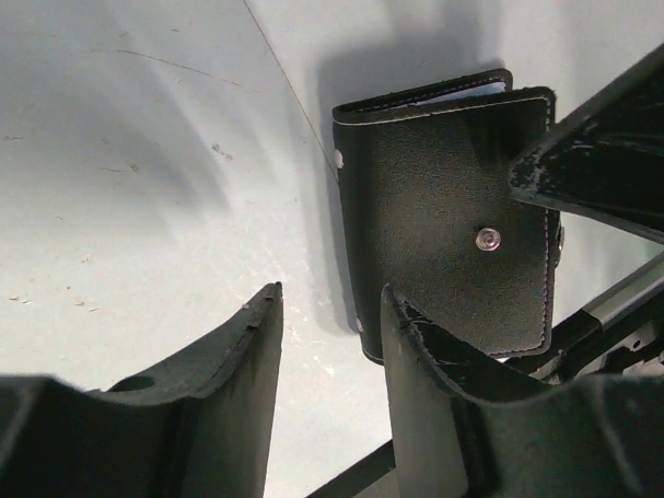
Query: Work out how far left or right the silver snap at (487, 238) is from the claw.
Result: Right 5.8 cm
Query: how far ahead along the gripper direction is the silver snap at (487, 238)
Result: About 2.9 cm
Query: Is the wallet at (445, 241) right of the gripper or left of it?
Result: Right
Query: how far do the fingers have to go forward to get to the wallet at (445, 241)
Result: About 2.8 cm
